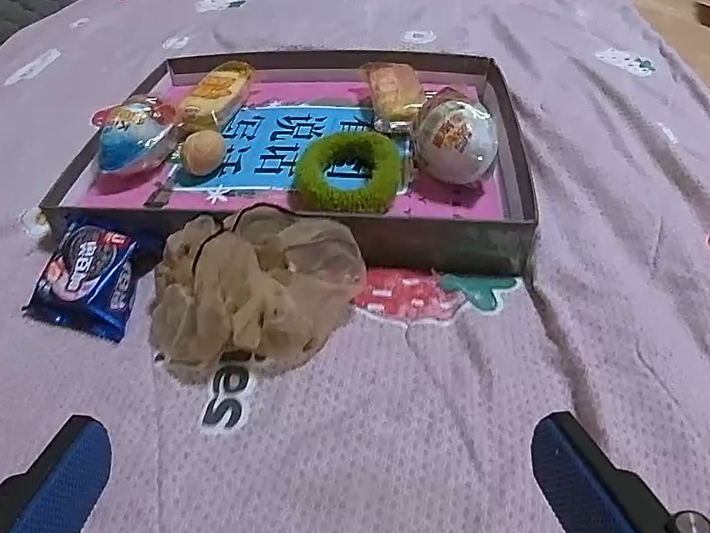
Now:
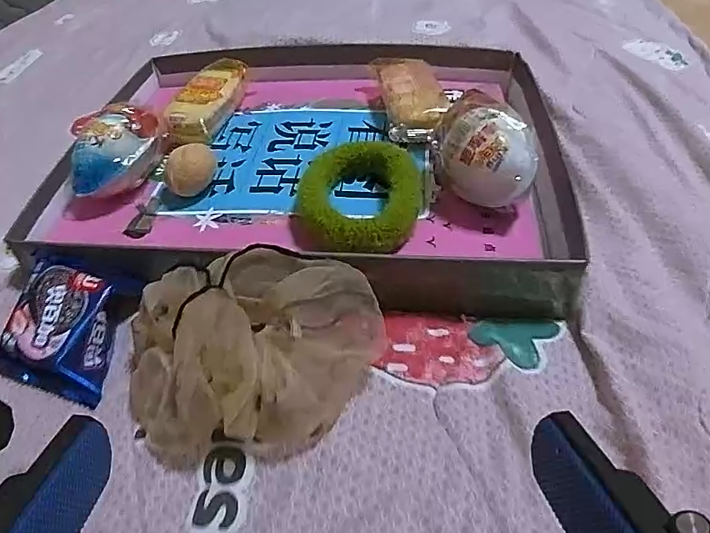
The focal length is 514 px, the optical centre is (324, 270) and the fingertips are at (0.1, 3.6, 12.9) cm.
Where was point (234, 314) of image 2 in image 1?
[245, 250]
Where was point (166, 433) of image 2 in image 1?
[183, 349]
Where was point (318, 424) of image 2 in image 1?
[310, 341]
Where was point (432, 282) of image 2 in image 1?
[406, 238]
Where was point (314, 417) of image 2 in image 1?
[307, 336]
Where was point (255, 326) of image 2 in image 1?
[260, 266]
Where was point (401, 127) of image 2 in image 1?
[385, 119]
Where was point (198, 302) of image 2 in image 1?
[215, 241]
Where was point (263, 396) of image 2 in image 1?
[266, 314]
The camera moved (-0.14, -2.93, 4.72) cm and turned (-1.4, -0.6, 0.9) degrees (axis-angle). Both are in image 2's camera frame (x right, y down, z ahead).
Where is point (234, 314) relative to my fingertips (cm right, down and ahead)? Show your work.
Match in image 1: (245, 250)
Lens distortion: small
Corrected for the turn = (245, 250) rotated by (1.4, 0.6, -0.9) degrees = (250, 239)
Shift in y = 239 − 314 = -75 px
Pixels from centre = 239 − 270 = -31 px
Depth = (focal length × move down − pixels from centre × move ahead) / shift = (514 × (-2.93) − (-31) × 4.72) / (-75) = (-1506.02 − (-146.32)) / (-75) = -1359.7 / (-75) = 18.1 cm
Right of the camera = (x − centre x) × depth / focal length = (234 − 324) × 18.1 / 514 = -3.2 cm
Down from the camera = (y − centre y) × depth / focal length = (314 − 270) × 18.1 / 514 = 1.5 cm
Offset = (right, down, depth) − fingertips = (-3.2, 1.5, 18.1) − (0.1, 3.6, 12.9) = (-3.3, -2.1, 5.2) cm
If I closed now, would that point be between the fingertips? no
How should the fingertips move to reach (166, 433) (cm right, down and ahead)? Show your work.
Match in image 1: (183, 349)
Lens distortion: too large to triangulate
Estimated depth ≈ 18.5 cm
Right of the camera ≈ -6.1 cm
Down from the camera ≈ 6.3 cm
Offset = (right, down, depth) − fingertips = (-6.1, 6.3, 18.5) − (0.1, 3.6, 12.9) = (-6.2, 2.7, 5.6) cm
If I closed now, would that point be between the fingertips? no
